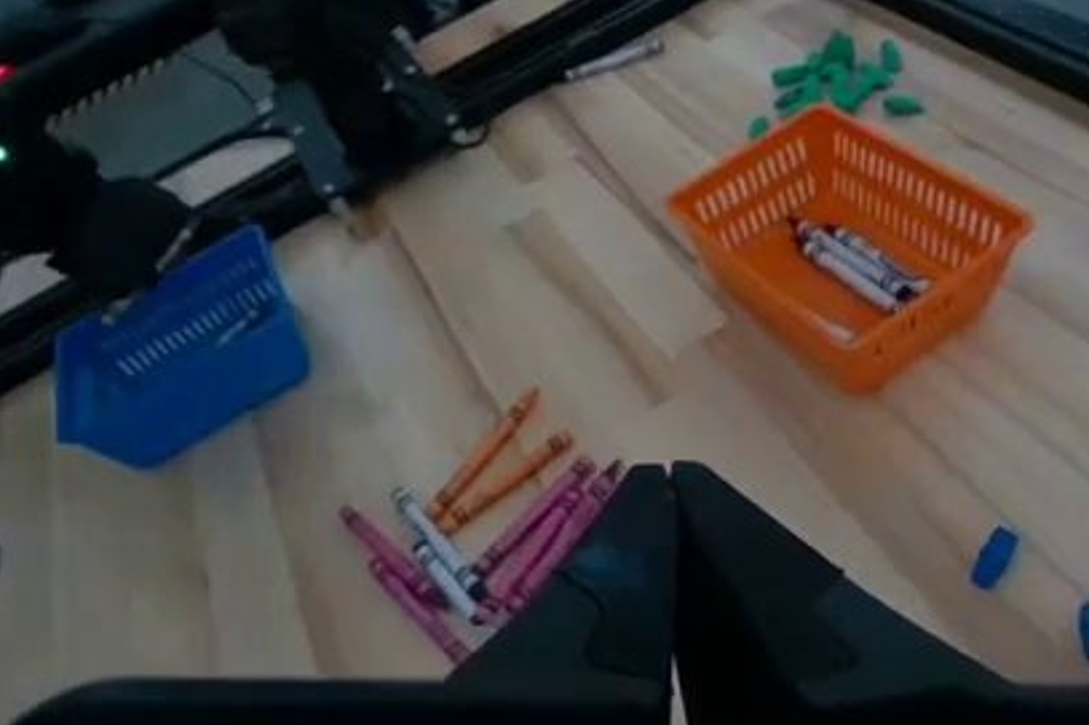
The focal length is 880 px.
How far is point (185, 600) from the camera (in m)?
0.469
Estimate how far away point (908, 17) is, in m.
0.615
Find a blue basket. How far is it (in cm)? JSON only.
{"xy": [153, 354], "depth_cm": 60.1}
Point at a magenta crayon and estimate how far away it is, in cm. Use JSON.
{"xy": [391, 581], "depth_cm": 43.3}
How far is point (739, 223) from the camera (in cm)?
50.4
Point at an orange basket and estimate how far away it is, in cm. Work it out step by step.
Pixel: (825, 169)
Edges: (749, 148), (962, 323)
Size in pixels = sqrt((962 - 749)^2 + (323 - 148)^2) = 276 px
True size ≈ 15.1 cm
Depth = focal length * true size / size in pixels = 880 * 15.1 / 276 = 48.1 cm
